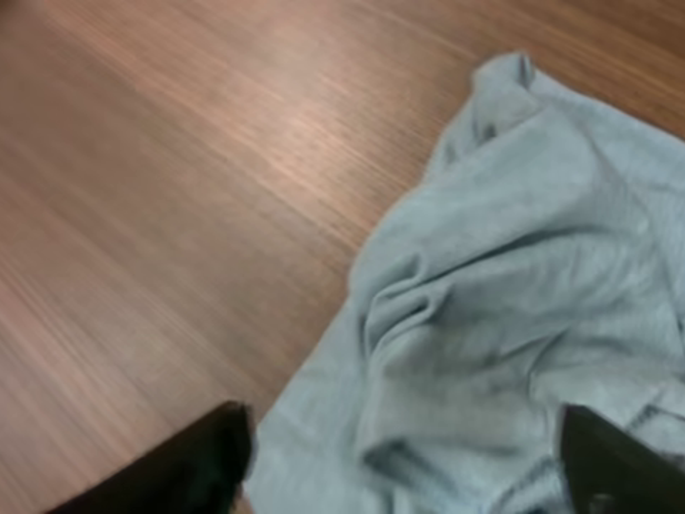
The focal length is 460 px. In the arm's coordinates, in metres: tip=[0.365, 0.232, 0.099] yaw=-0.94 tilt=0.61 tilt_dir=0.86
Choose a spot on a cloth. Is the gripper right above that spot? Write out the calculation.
Cloth: pixel (671, 329)
Going straight down, the gripper lands at: (445, 376)
Gap right in the image ≈ 0.086 m
Gap up in the image ≈ 0.021 m
Image right, in the arm's axes = (cos(yaw), sin(yaw)) = (cos(-0.94), sin(-0.94)) = (0.590, -0.808)
Image up, in the arm's axes = (-sin(yaw), cos(yaw)) = (0.808, 0.590)
Move = gap right × image right + gap up × image up = 0.086 × (0.590, -0.808) + 0.021 × (0.808, 0.590) = (0.068, -0.057) m
Target = tip + move = (0.365, 0.232) + (0.068, -0.057) = (0.433, 0.175) m
Distance to move = √(0.068² + (-0.057)²) = 0.089 m
Lined up (within 0.02 m)? 0.089 ≥ 0.02, so no
